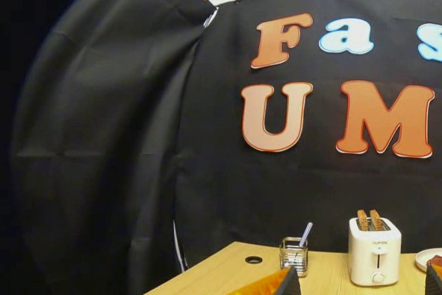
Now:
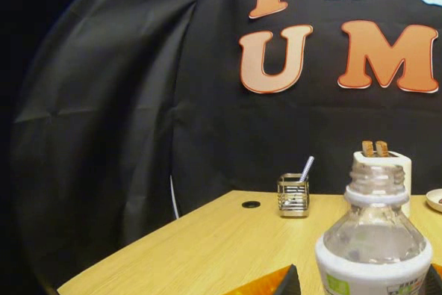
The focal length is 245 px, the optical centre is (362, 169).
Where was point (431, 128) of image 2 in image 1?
[422, 190]
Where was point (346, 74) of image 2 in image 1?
[344, 138]
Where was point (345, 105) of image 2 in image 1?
[342, 169]
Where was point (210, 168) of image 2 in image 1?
[211, 217]
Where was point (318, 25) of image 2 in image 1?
[318, 82]
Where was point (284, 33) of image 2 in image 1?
[285, 89]
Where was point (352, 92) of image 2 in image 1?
[349, 157]
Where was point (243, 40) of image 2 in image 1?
[245, 92]
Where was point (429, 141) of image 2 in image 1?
[421, 204]
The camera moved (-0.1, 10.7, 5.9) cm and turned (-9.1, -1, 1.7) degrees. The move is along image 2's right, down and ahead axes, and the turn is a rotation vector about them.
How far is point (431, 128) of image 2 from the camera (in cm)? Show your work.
Match in image 1: (422, 190)
Lens distortion: too large to triangulate
Estimated depth ≈ 81.1 cm
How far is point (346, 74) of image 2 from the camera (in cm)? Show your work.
Match in image 1: (344, 138)
Lens distortion: too large to triangulate
Estimated depth ≈ 77.4 cm
